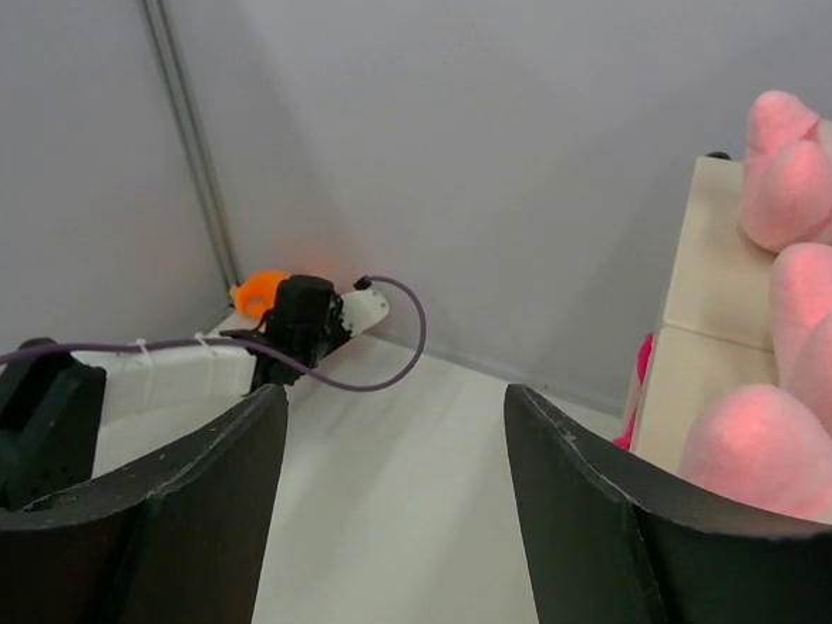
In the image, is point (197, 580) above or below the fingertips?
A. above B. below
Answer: B. below
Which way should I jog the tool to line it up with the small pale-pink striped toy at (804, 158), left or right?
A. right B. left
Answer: A. right
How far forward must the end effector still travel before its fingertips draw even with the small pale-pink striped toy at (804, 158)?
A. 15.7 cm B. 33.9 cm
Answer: A. 15.7 cm
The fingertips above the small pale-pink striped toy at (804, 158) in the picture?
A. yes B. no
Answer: B. no
